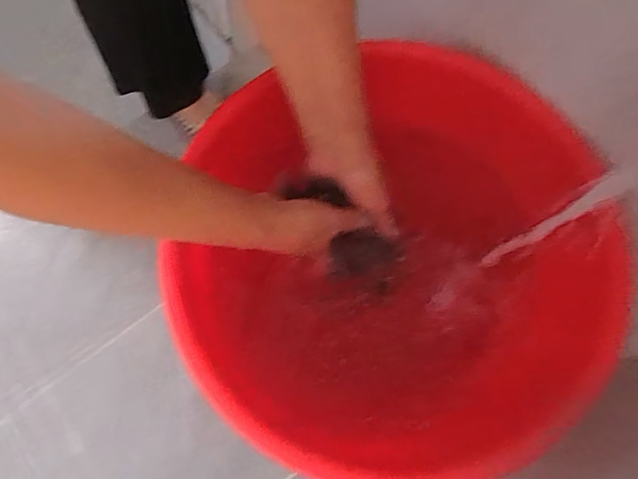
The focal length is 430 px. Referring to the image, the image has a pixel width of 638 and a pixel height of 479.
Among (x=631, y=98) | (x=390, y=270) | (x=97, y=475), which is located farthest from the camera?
(x=97, y=475)

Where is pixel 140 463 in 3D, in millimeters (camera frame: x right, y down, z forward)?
(-252, 314, 594)

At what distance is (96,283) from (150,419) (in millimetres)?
220

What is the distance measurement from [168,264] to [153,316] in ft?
1.247

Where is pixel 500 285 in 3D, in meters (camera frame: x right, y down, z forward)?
(0.164, 0.041, 0.409)

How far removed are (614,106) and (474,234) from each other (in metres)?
0.168

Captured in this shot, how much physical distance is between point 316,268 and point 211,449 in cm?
35.9

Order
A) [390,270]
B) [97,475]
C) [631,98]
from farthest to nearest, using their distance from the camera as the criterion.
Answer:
[97,475] → [390,270] → [631,98]

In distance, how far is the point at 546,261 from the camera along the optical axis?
37.8 centimetres

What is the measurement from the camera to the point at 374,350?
41.5cm

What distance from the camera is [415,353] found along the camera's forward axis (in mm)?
414

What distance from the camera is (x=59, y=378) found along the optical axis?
1.966ft

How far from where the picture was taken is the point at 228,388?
0.302 meters

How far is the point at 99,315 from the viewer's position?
636mm

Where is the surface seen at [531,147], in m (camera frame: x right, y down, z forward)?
(0.193, -0.085, 0.409)

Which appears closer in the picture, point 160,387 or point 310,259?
point 310,259

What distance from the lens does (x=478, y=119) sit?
44.5 cm

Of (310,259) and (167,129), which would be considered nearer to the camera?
(310,259)

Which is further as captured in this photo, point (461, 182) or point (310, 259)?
point (461, 182)

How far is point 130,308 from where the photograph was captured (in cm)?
64.9

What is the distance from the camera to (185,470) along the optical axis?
59.6cm

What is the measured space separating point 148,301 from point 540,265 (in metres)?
0.536

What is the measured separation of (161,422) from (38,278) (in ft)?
0.946
